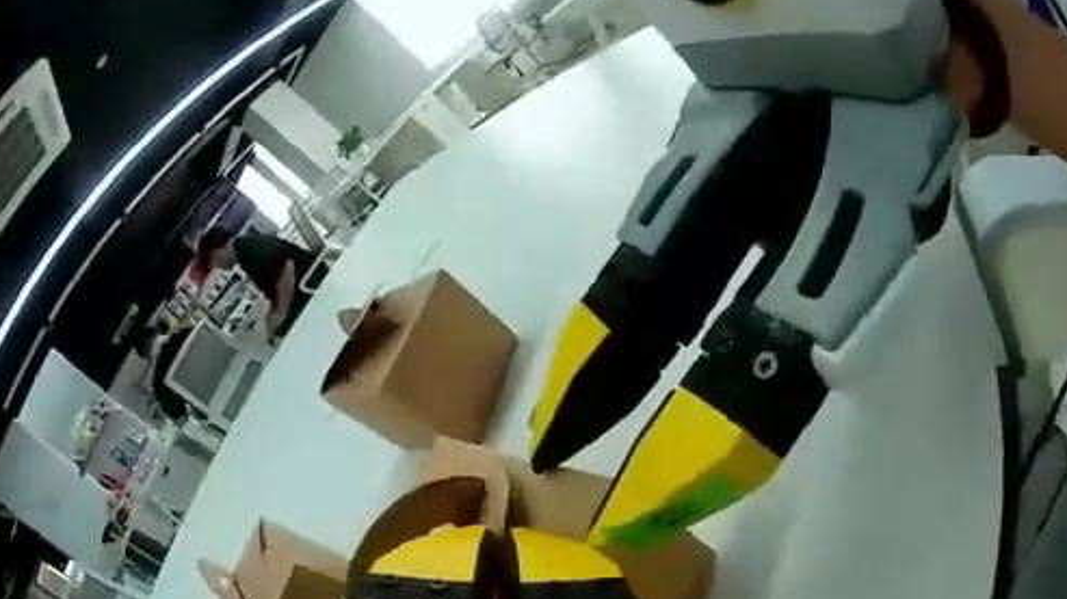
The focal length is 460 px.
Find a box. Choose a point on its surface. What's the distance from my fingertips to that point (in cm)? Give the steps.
Where the fingertips would meet: at (475, 497), depth: about 12.4 cm
Box: at (418, 368), depth: about 27.8 cm
Forward = object depth - fingertip depth = 27.8 - 12.4 = 15.4 cm
Right of the fingertips: about -3.8 cm
Down from the fingertips: about -2.2 cm
Straight-line distance = sqrt(forward^2 + right^2 + down^2) = sqrt(15.4^2 + (-3.8)^2 + (-2.2)^2) = 16.0 cm
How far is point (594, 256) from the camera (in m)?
0.340
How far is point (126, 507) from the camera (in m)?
2.303
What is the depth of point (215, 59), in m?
3.248
